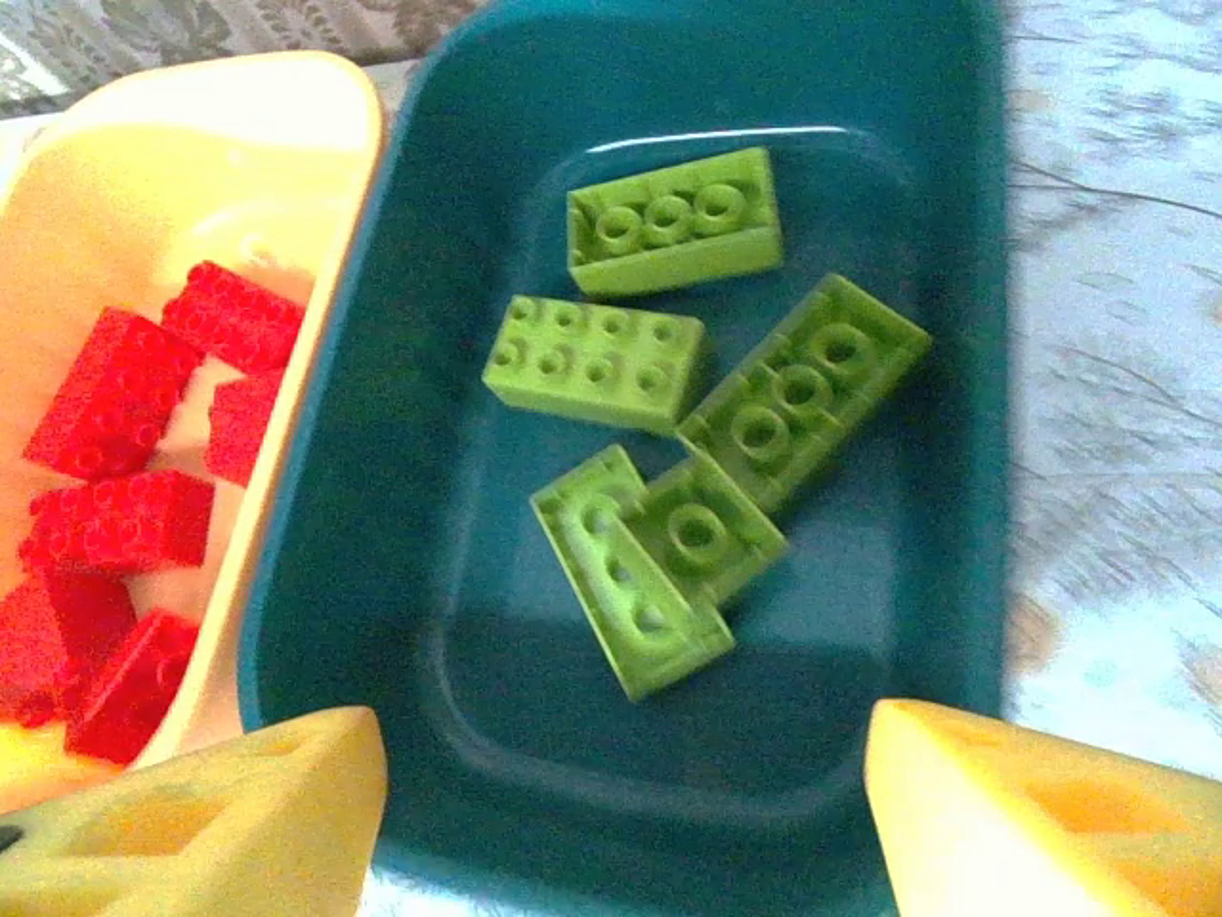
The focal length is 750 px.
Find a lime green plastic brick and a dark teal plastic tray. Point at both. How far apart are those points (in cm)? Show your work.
Lime green plastic brick: at (697, 220), depth ≈ 23.0 cm
Dark teal plastic tray: at (413, 597), depth ≈ 22.8 cm
Offset in the image plane ≈ 14.5 cm
Depth offset = 23.0 − 22.8 = 0.2 cm
Distance = √(offset in the image plane² + depth offset²) = √(14.5² + 0.2²) = 14.5 cm
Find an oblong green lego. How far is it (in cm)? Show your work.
Pixel: (694, 533)
Opposite edges: (647, 487), (739, 591)
Span in the image = √((739 − 647)² + (591 − 487)²) = 139 px
Physical span ≈ 3.6 cm
Depth = focal length × physical span ÷ span in the image = 750 × 3.6 ÷ 139 = 19.4 cm
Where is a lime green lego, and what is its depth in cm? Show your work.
Pixel: (804, 390)
Opposite edges: (726, 469), (888, 307)
Span in the image = √((888 − 726)² + (469 − 307)²) = 229 px
Physical span ≈ 6.1 cm
Depth = focal length × physical span ÷ span in the image = 750 × 6.1 ÷ 229 = 20.0 cm
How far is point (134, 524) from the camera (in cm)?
25.0
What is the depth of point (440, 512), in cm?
23.7
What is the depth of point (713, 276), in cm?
23.3
